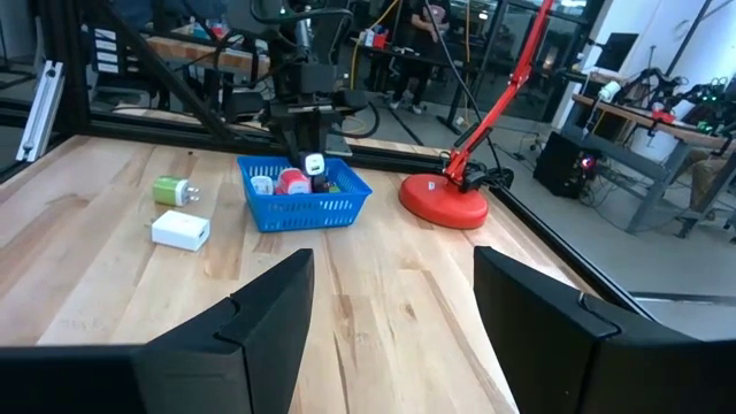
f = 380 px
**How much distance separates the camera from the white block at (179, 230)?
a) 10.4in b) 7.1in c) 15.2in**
c) 15.2in

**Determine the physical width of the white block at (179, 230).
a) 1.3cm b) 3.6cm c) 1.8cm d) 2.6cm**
b) 3.6cm

